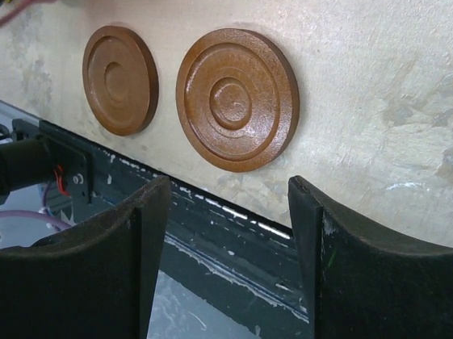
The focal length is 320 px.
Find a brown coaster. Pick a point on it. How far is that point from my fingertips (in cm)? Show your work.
Where the fingertips would meet: pixel (229, 183), depth ~ 15.0 cm
Brown coaster: pixel (237, 100), depth ~ 24.5 cm
Forward = object depth - fingertip depth = 24.5 - 15.0 = 9.5 cm
Right of the fingertips ~ 0.6 cm
Down from the fingertips ~ -5.4 cm
Distance = sqrt(forward**2 + right**2 + down**2) = sqrt(9.5**2 + 0.6**2 + (-5.4)**2) = 10.9 cm
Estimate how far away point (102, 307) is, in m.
0.07
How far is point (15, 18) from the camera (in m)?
0.43
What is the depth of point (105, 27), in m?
0.31
